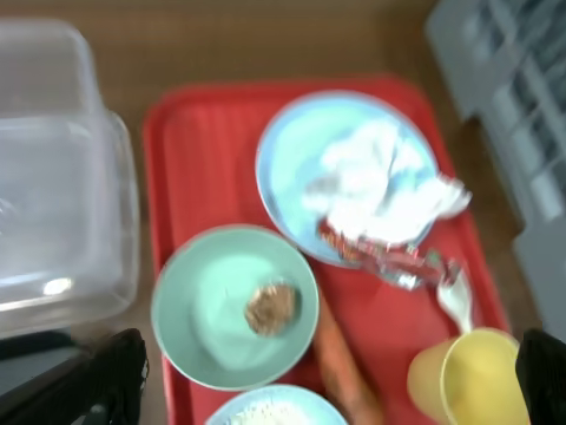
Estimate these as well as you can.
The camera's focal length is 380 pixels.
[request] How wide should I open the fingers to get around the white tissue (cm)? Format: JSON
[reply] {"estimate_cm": 12}
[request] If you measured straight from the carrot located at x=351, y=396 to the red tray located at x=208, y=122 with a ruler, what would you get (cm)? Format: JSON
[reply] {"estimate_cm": 29}
